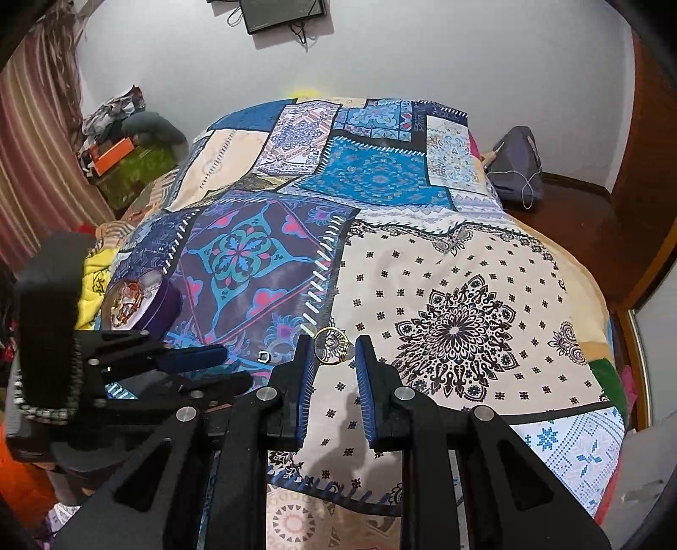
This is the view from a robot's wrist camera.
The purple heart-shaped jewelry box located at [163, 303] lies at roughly 22.1 cm from the camera.
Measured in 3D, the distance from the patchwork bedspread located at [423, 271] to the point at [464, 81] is 134.7 cm.
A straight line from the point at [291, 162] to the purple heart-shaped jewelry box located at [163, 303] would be 42.7 cm long.
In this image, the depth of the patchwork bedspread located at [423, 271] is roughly 21.8 cm.
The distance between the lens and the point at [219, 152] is 57.1 cm.
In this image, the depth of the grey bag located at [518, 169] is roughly 93.1 cm.
